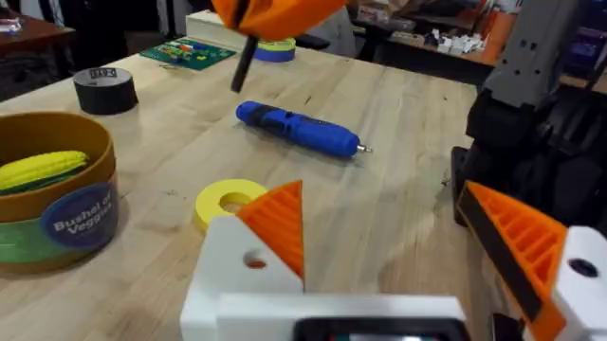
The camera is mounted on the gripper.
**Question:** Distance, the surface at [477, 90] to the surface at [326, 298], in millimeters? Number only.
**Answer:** 913

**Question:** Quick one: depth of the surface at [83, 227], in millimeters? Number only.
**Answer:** 302

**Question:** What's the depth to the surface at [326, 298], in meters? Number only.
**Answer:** 0.105

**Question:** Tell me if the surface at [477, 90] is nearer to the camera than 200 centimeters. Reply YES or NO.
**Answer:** YES.

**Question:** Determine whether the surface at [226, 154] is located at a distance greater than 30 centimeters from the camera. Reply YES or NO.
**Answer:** YES.

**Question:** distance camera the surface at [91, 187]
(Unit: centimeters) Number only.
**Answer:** 28.9

